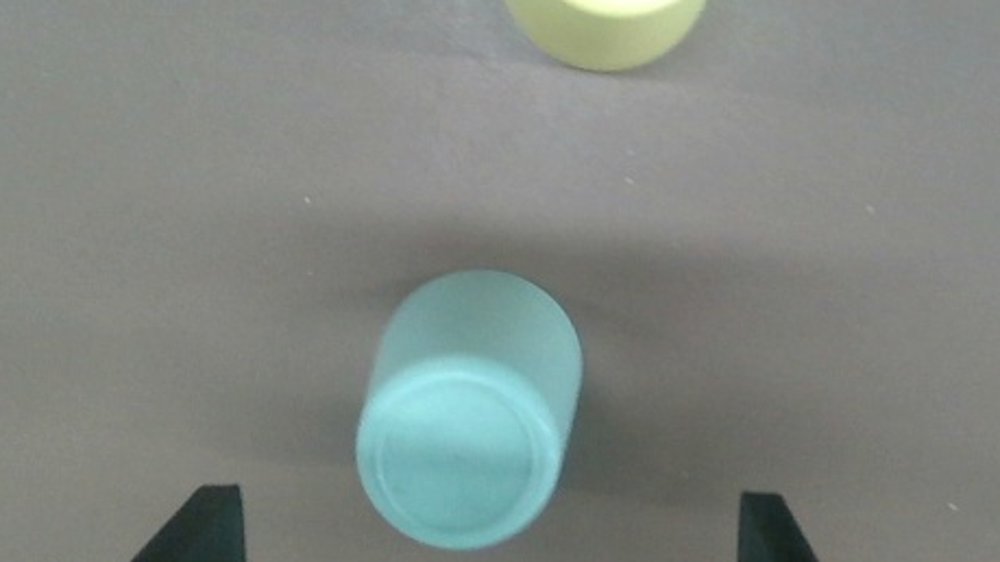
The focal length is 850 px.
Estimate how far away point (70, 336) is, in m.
0.311
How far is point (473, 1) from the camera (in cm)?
29.8
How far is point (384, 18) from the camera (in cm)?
29.9
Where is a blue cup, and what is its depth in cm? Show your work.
Location: (478, 360)
Edges: (369, 383), (568, 433)
Span in pixels = √((568 - 369)² + (433 - 383)²) = 205 px
Actual span ≈ 5.7 cm
Distance = focal length · actual span / span in pixels = 850 · 5.7 / 205 = 23.6 cm
